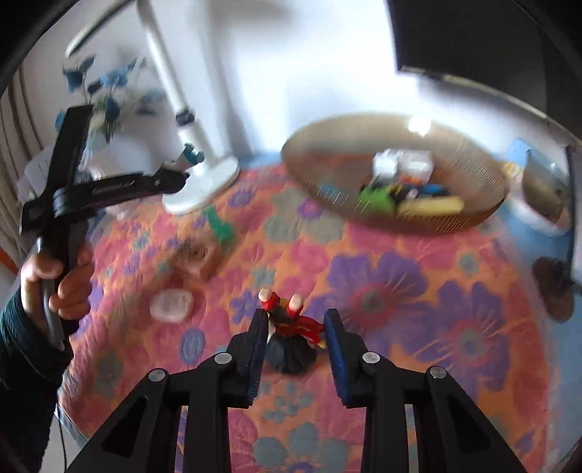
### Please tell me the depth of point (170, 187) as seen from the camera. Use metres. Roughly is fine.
Roughly 0.20 metres from the viewpoint.

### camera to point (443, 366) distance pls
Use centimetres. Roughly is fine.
12 centimetres from the camera.

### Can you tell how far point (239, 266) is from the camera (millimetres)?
About 220 millimetres from the camera.

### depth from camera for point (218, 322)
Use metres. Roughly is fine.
Around 0.18 metres.

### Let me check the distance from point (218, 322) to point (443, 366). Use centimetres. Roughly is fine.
Roughly 18 centimetres.

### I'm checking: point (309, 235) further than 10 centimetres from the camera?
yes

